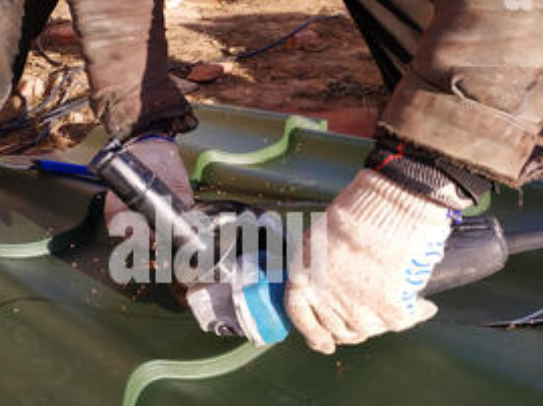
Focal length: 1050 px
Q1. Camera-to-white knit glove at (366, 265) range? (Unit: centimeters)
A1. 79.8cm

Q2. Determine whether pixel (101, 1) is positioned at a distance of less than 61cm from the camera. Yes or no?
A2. no

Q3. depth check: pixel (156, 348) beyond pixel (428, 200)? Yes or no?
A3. yes

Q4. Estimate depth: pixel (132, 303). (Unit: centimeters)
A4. 96.8cm

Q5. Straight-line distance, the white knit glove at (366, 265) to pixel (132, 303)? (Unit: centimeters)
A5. 25.8cm

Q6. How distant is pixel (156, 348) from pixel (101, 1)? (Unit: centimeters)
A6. 34.1cm

